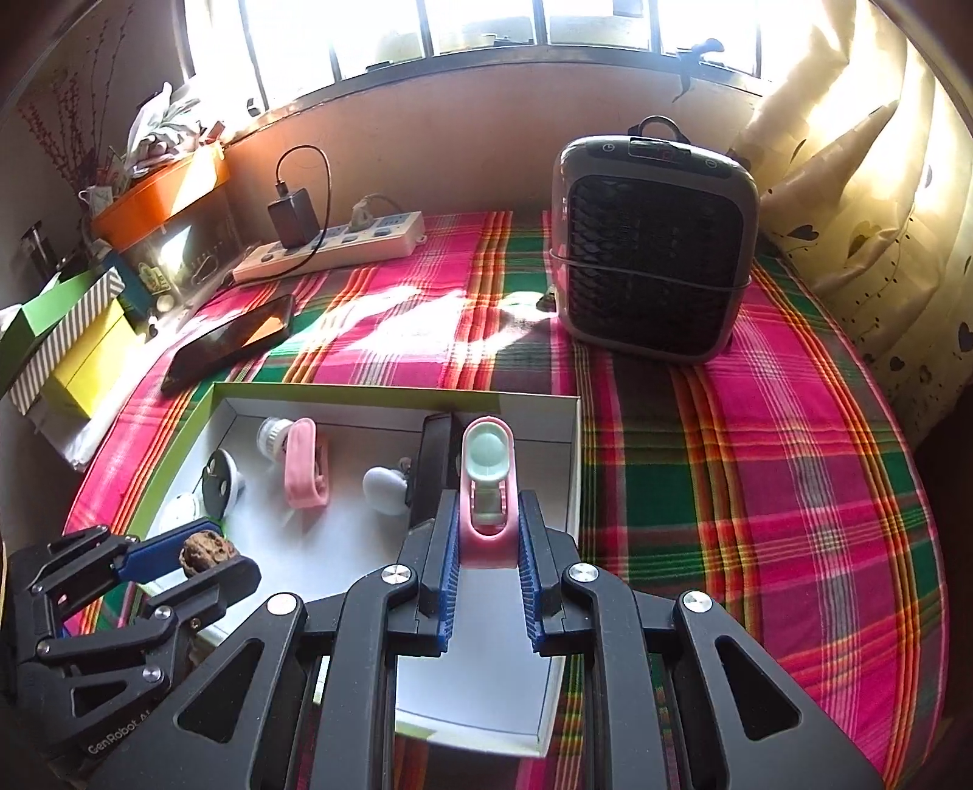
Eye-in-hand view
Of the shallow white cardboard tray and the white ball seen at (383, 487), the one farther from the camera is the white ball.
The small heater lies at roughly 6.3 in from the camera.
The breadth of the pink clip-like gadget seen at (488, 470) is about 0.7 in.
